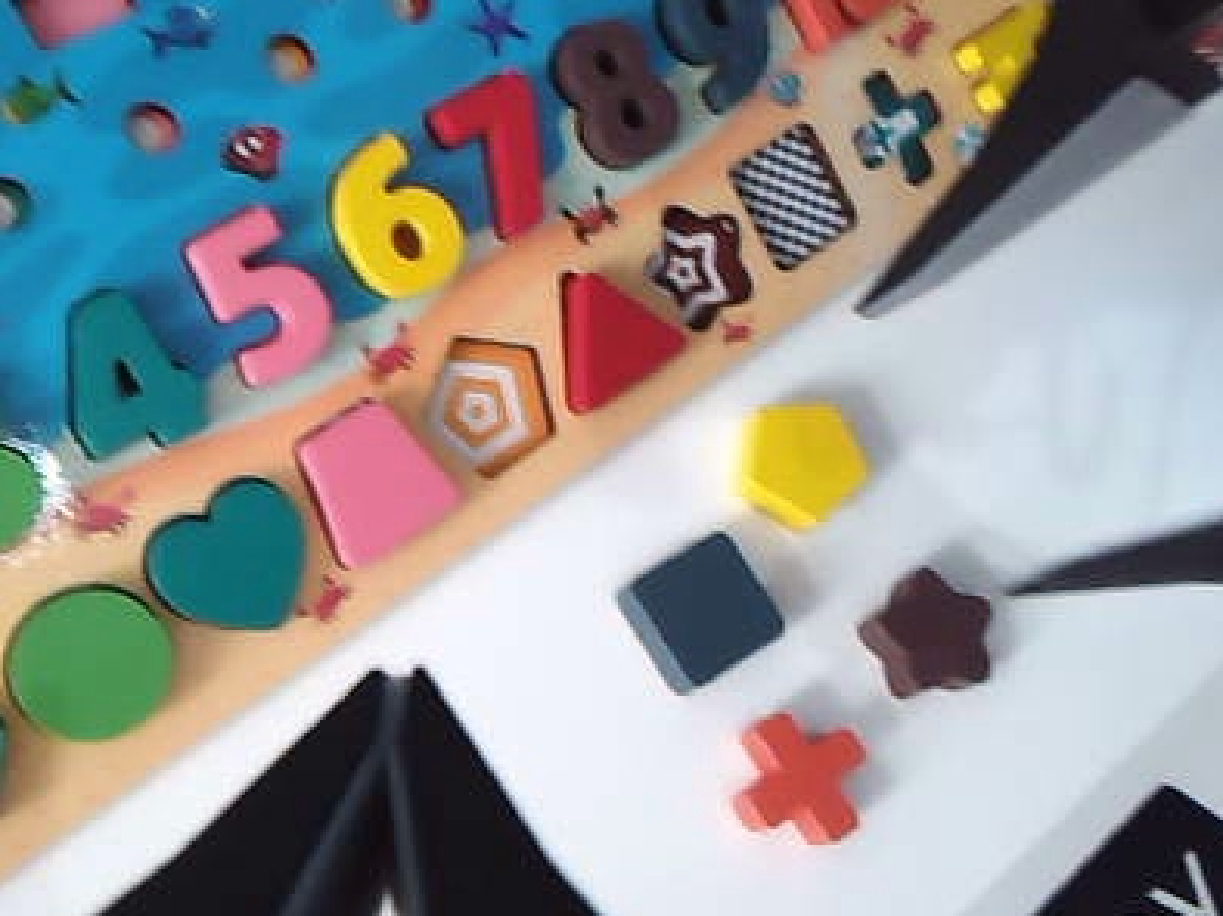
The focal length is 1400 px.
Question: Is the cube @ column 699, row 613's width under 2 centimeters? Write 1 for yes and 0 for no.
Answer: 0

